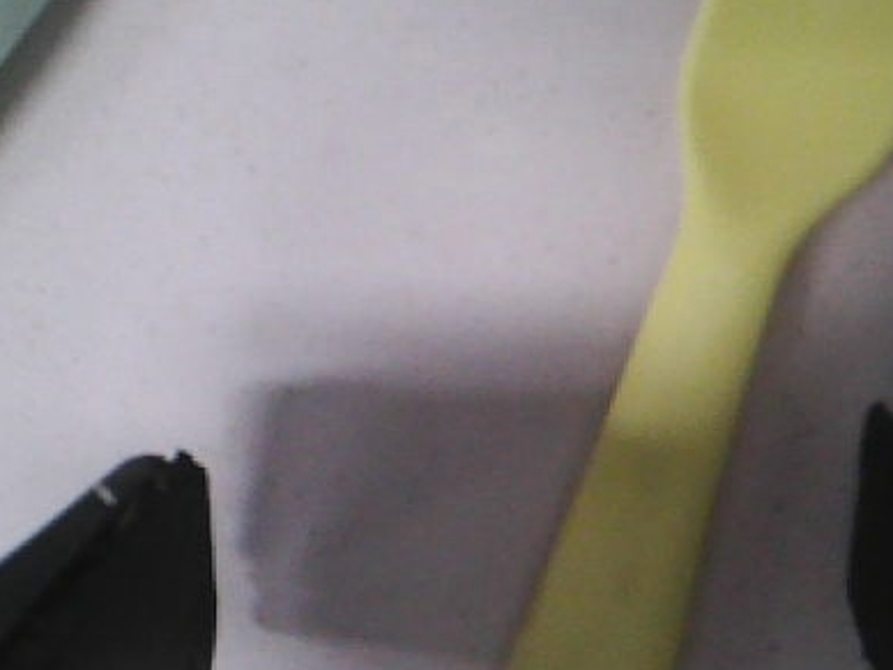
Suppose the robot wants the small pale-yellow plastic fork located at (820,21) to leave its view as fast as possible. Should it rotate the camera right or left?
(A) right
(B) left
=> B
Sorting detections by x descending, would the small pale-yellow plastic fork located at (820,21) come after or before an object sitting exactly at the image centre?
(A) after
(B) before
=> B
